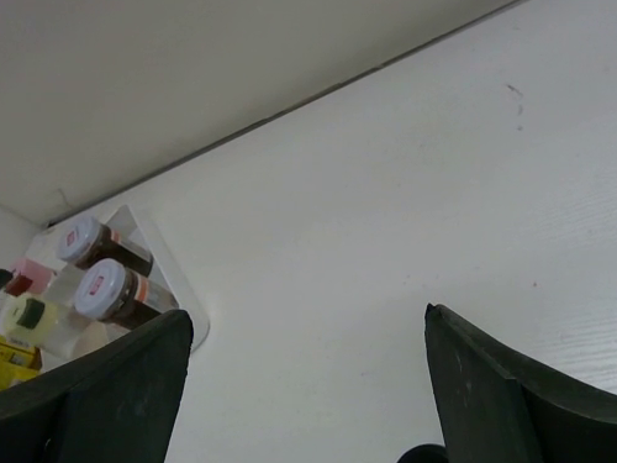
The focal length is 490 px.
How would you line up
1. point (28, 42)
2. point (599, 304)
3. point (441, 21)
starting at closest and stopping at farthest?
point (599, 304)
point (441, 21)
point (28, 42)

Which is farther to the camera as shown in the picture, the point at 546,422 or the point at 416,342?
the point at 416,342

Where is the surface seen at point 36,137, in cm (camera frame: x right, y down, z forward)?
(-40.1, -13.8, 73.3)

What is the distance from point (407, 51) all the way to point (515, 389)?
1.864 ft

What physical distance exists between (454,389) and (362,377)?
278 mm

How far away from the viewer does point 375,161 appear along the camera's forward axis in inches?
19.80

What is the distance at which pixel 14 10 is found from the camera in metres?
0.57

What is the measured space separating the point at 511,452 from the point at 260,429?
36.2cm

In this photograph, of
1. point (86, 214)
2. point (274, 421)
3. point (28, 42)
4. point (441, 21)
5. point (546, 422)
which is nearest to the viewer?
point (546, 422)

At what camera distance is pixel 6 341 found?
0.62 metres

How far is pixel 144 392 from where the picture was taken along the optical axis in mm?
109

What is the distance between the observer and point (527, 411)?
2.86 inches

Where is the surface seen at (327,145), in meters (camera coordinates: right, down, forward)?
(0.022, -0.098, 0.562)

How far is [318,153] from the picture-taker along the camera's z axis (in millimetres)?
562

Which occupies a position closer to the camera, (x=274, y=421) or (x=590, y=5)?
(x=274, y=421)

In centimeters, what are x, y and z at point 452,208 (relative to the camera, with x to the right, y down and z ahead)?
(12.4, -2.0, 41.9)

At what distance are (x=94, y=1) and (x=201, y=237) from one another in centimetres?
28.8

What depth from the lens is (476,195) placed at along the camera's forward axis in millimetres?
411

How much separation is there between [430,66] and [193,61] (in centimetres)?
28.8

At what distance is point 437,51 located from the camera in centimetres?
54.1

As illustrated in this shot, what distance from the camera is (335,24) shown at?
0.57 metres

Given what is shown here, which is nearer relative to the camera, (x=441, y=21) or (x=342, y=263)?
(x=342, y=263)

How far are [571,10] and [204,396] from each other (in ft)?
1.67
